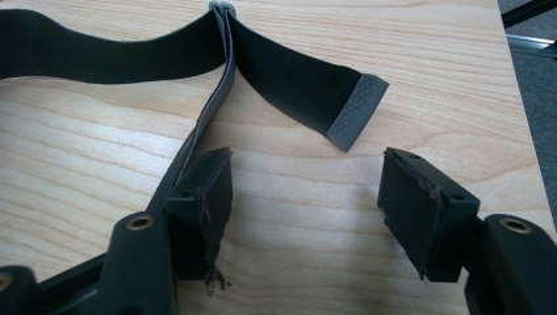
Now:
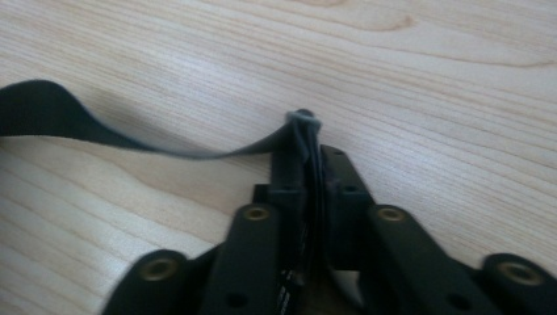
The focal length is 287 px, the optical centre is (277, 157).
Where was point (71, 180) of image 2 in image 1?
[44, 108]
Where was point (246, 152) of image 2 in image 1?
[193, 74]
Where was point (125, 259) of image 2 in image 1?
[89, 156]
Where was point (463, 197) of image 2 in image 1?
hidden
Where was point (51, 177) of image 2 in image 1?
[26, 108]
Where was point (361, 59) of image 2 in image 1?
[282, 13]
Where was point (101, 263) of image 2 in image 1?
[65, 161]
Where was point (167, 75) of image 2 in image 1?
[130, 36]
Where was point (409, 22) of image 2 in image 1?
out of view
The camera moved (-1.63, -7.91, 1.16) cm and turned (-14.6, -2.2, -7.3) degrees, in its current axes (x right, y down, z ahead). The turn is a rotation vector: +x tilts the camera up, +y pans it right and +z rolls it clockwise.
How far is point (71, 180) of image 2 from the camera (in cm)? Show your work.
In image 1: (44, 108)
Lens distortion: small
Without the rotation = (44, 108) rotated by (14.6, 2.2, 7.3) degrees = (54, -1)
Shift in y = -1 - 180 = -181 px
Pixels from centre = -1 - 157 = -158 px
Depth = (focal length * move down - pixels from centre * move ahead) / shift = (287 * (-7.91) - (-158) * 1.16) / (-181) = (-2270.17 - (-183.28)) / (-181) = -2086.89 / (-181) = 11.5 cm
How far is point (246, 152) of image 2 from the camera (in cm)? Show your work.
In image 1: (193, 74)
Lens distortion: small
Without the rotation = (193, 74) rotated by (14.6, 2.2, 7.3) degrees = (213, -23)
Shift in y = -23 - 152 = -175 px
Pixels from centre = -23 - 157 = -180 px
Depth = (focal length * move down - pixels from centre * move ahead) / shift = (287 * (-7.91) - (-180) * 1.16) / (-175) = (-2270.17 - (-208.8)) / (-175) = -2061.37 / (-175) = 11.8 cm
